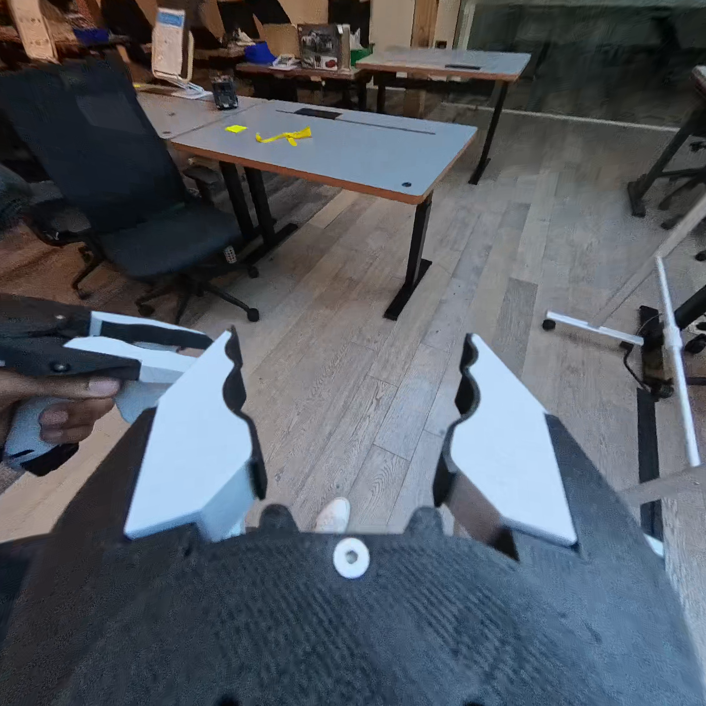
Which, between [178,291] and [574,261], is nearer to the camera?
[178,291]

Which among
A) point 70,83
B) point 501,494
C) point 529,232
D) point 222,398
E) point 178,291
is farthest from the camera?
point 529,232

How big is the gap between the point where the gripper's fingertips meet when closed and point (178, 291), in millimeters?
2026

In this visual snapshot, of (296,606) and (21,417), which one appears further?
(21,417)

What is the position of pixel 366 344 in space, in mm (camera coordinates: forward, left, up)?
(1547, -68, 43)

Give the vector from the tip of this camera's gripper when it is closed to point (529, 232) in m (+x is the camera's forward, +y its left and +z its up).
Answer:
(2.032, -1.301, 0.871)

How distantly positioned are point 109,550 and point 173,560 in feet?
0.042

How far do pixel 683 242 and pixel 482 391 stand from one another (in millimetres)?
3126

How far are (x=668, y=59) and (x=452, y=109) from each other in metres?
2.189

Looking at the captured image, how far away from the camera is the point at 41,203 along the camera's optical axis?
1397 millimetres

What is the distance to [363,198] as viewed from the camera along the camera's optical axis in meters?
2.534

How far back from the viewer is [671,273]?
1.878 m

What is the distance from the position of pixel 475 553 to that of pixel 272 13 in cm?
360.9

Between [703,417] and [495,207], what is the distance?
1.886m

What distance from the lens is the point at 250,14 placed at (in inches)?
145.32

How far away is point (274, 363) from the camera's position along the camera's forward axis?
58.13 inches

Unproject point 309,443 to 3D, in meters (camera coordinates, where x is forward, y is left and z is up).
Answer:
(1.227, 0.181, -0.374)

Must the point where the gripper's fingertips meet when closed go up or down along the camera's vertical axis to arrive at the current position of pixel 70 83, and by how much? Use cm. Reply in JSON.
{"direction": "up", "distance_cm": 100.6}

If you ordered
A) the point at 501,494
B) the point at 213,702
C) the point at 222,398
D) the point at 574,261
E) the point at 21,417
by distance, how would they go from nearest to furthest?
the point at 213,702 < the point at 501,494 < the point at 222,398 < the point at 21,417 < the point at 574,261

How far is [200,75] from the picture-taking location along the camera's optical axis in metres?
3.428

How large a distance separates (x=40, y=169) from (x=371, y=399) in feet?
5.876

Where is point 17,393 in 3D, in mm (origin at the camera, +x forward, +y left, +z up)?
(176, 199, -24)

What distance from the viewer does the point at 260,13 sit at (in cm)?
236.7

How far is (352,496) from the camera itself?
1.102 meters

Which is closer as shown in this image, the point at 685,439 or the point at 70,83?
the point at 685,439

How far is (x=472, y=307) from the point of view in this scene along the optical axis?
1.713 meters

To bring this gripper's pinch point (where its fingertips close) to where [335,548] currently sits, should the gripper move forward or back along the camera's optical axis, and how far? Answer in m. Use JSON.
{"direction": "back", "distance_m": 0.101}
